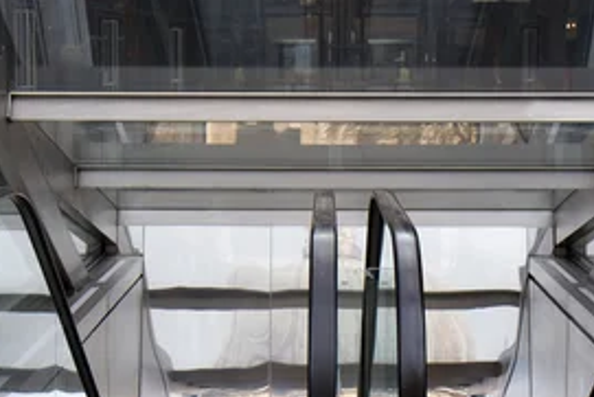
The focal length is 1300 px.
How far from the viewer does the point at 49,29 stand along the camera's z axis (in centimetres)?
793

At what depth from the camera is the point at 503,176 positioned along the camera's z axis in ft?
36.0

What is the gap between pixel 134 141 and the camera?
1070cm

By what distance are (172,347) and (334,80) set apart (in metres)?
6.89

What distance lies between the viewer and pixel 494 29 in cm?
800

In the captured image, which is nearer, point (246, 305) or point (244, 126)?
point (244, 126)

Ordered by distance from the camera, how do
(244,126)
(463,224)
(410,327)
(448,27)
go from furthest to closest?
(463,224) > (244,126) > (448,27) > (410,327)

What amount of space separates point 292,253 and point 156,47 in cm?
625

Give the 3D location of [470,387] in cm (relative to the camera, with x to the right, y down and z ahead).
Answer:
(197, 214, 1473)

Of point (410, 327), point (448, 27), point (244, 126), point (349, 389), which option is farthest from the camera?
point (244, 126)

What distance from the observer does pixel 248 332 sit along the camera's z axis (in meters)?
14.4

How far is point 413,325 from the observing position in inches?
127

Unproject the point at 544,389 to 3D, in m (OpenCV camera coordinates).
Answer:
(2.35, 1.81, 12.31)

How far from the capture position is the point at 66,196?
1053cm

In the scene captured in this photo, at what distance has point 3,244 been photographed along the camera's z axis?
5.89 metres

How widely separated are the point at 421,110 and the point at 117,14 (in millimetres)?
1932

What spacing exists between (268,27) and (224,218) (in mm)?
5942

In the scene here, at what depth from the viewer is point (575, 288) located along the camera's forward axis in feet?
34.8

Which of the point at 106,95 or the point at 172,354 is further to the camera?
the point at 172,354

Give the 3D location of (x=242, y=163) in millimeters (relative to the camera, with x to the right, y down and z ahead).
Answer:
(-462, -294, 10990)

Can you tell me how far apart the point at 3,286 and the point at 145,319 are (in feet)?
26.9

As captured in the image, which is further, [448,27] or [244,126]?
[244,126]

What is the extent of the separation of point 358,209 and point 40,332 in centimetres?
587
